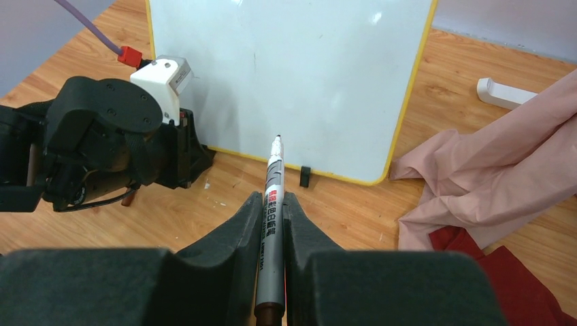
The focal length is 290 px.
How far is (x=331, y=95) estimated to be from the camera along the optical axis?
359 millimetres

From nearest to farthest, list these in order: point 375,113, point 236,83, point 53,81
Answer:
point 375,113
point 236,83
point 53,81

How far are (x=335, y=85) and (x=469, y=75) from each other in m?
0.311

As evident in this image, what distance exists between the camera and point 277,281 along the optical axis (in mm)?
96

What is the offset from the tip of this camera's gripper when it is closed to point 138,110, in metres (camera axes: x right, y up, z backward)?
(-0.113, 0.061, -0.085)

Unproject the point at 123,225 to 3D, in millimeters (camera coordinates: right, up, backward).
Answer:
(-238, -95, -426)

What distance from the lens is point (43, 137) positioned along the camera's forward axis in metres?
0.230

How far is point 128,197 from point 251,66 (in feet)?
0.885

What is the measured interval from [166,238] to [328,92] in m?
0.300

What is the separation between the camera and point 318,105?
37.0cm

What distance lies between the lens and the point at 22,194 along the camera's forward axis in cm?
22.4

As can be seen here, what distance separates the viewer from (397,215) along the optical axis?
0.404 metres

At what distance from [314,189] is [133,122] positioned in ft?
0.889

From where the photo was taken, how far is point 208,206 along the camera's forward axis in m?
0.430

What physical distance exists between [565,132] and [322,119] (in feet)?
0.754

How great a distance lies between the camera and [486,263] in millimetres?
341

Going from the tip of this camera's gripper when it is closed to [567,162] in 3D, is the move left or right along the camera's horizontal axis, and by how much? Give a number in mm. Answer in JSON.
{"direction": "right", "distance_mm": 208}

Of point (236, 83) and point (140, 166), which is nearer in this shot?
point (140, 166)

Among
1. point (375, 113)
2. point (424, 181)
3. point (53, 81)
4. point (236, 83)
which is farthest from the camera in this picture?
point (53, 81)

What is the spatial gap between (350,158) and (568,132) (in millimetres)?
215

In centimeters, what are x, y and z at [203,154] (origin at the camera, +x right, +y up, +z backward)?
(-11.7, 1.0, -41.7)

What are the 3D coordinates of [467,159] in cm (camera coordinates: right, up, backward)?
(18.7, 0.2, -30.0)

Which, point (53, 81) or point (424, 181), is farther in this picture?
point (53, 81)

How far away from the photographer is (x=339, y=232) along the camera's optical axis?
39.9 centimetres

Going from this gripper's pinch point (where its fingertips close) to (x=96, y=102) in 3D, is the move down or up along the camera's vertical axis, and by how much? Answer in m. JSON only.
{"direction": "up", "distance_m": 0.062}

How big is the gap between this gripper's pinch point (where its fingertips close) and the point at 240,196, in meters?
0.294

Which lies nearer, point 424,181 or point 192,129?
point 192,129
